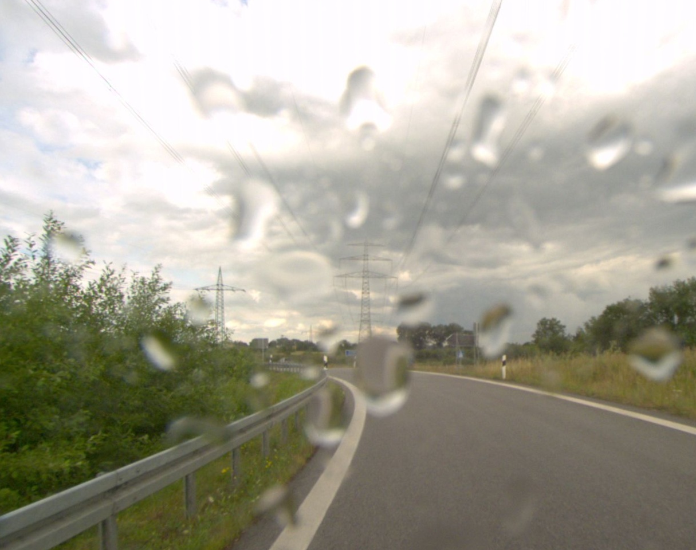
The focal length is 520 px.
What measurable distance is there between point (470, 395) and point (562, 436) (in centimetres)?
774

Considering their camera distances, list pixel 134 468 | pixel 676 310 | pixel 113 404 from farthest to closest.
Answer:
pixel 676 310 > pixel 113 404 > pixel 134 468

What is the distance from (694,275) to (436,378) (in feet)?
134

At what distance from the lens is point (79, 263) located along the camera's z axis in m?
8.73

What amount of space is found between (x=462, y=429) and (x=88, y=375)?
20.7 feet

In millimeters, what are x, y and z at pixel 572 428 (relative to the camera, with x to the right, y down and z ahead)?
(4123, 2777, 8701)

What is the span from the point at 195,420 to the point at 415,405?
7224 millimetres

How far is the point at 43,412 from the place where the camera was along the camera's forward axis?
18.3 feet

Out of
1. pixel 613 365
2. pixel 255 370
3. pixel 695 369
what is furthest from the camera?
pixel 255 370

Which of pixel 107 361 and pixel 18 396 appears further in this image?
pixel 107 361

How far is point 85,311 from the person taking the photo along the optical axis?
7.83 metres

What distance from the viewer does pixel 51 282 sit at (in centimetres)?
798

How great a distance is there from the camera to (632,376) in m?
18.4

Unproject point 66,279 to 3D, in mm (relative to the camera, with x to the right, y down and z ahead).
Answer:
(-4060, 150, 8649)

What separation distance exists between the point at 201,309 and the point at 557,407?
8.30 meters

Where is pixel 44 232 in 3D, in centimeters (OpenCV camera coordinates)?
(-399, -48, 803)

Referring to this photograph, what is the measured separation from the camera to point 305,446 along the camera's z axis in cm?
862

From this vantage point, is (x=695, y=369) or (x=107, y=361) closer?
(x=107, y=361)

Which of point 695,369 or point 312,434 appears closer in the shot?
point 312,434

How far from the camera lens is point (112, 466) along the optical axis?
6193 millimetres

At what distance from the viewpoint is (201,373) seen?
9740mm

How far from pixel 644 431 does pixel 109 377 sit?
8.05 metres

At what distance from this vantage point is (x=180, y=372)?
899 cm
